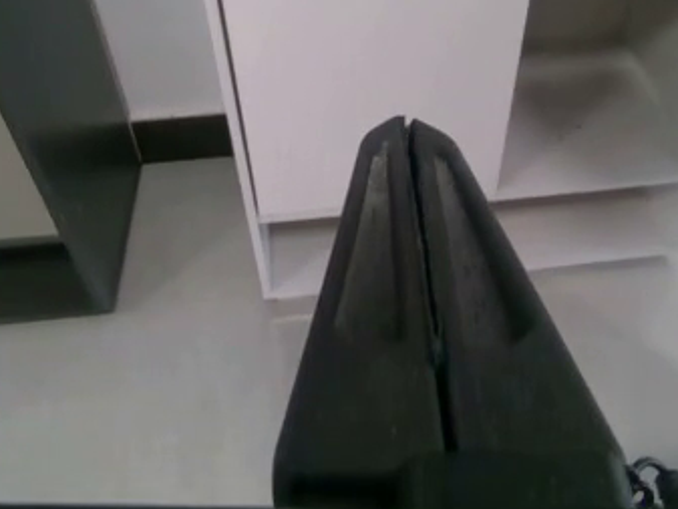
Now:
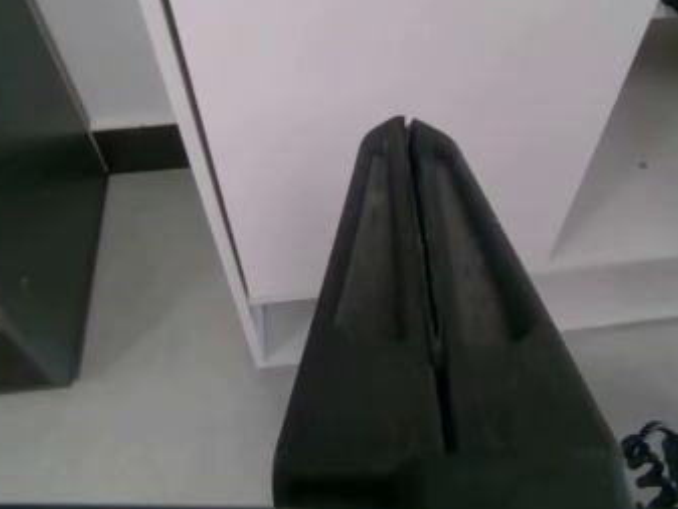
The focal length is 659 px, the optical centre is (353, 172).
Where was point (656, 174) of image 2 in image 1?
[588, 131]
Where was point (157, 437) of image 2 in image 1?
[181, 355]
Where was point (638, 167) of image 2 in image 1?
[573, 127]
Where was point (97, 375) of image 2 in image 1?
[131, 309]
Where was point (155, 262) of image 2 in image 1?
[181, 228]
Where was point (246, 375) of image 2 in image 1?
[256, 309]
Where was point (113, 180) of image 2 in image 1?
[145, 168]
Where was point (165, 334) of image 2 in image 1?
[189, 280]
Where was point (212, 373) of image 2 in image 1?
[227, 308]
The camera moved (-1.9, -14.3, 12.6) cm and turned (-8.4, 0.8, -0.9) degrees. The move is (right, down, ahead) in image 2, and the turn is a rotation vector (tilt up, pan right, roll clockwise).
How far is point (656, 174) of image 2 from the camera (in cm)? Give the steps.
Same point in image 1: (588, 131)
Lens distortion: small
Without the rotation = (588, 131) rotated by (8.4, -0.8, 0.9) degrees = (584, 37)
Parallax in y = 37 − 174 = -137 px
Pixels from centre = 37 − 172 = -135 px
Depth = (focal length × move down − pixels from centre × move ahead) ÷ parallax = (659 × (-14.3) − (-135) × 12.6) ÷ (-137) = (-9423.7 − (-1701)) ÷ (-137) = -7722.7 ÷ (-137) = 56.4 cm
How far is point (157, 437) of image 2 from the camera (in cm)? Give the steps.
Same point in image 1: (181, 355)
Lens distortion: small
Without the rotation = (181, 355) rotated by (8.4, -0.8, 0.9) degrees = (174, 252)
Parallax in y = 252 − 437 = -185 px
Pixels from centre = 252 − 172 = 80 px
Depth = (focal length × move down − pixels from centre × move ahead) ÷ parallax = (659 × (-14.3) − 80 × 12.6) ÷ (-185) = (-9423.7 − 1008) ÷ (-185) = -10431.7 ÷ (-185) = 56.4 cm
